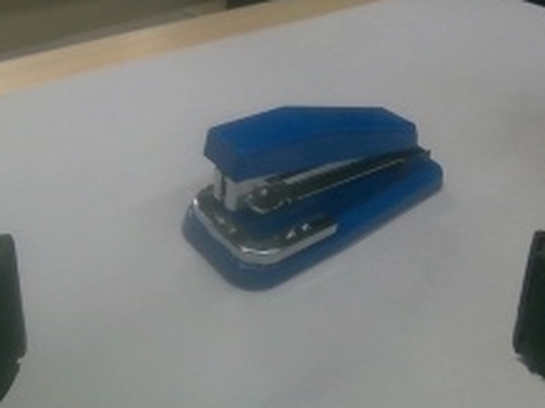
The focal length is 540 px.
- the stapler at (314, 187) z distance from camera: 24.1 cm
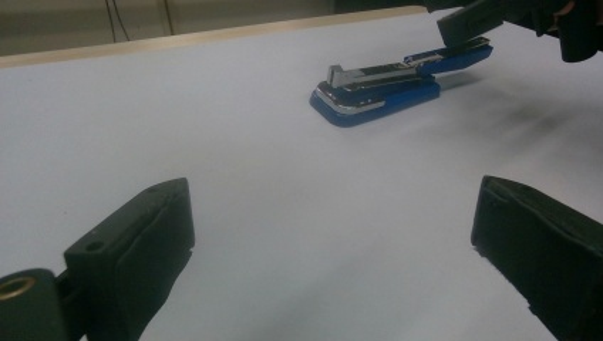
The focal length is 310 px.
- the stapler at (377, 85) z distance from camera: 27.8 cm
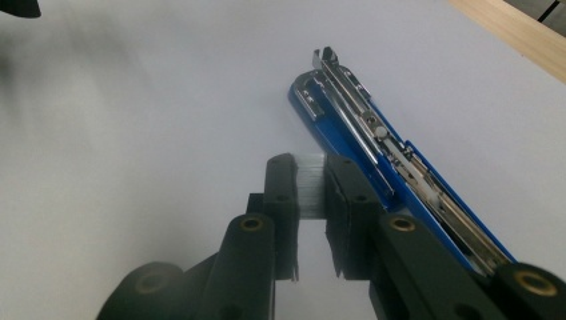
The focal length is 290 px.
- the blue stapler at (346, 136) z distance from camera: 21.1 cm
